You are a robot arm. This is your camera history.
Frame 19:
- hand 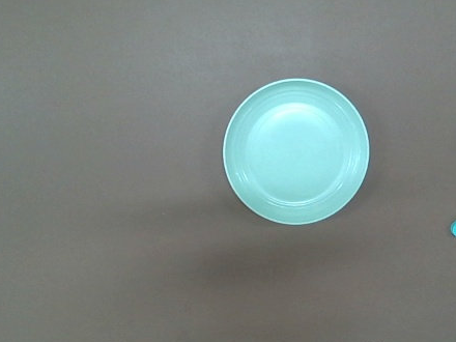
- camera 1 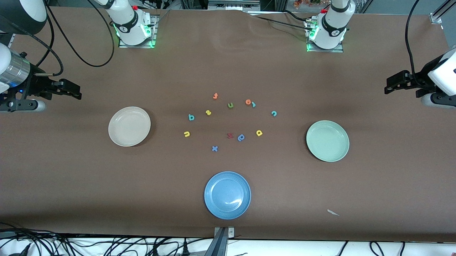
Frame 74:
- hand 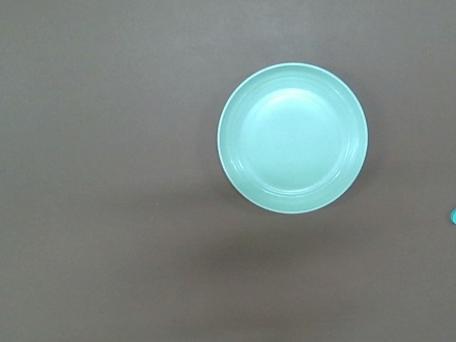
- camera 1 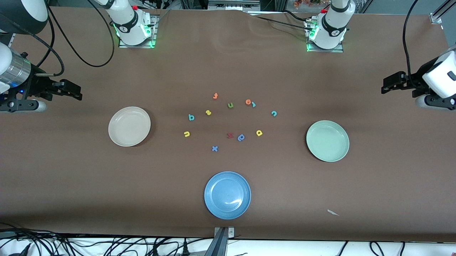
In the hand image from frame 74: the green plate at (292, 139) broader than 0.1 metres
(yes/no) Yes
